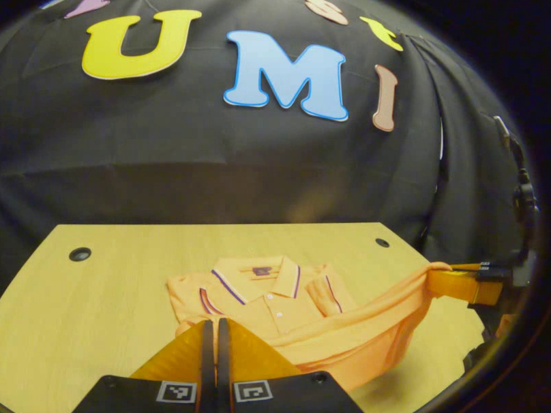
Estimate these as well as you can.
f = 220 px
- Who is nearer to the camera, pixel <305, 208> or pixel <201, 367>?
= pixel <201, 367>
- I'm wondering how far pixel <131, 208> is from pixel <362, 117>. In cm, please. Just the number.
= 79.2
- How far off is pixel <373, 149> from whoever took this picture in cm? Just the number.
= 70.9
- Would you say pixel <180, 159> lies more than 30 centimetres from where the camera is? Answer yes or no.
= yes
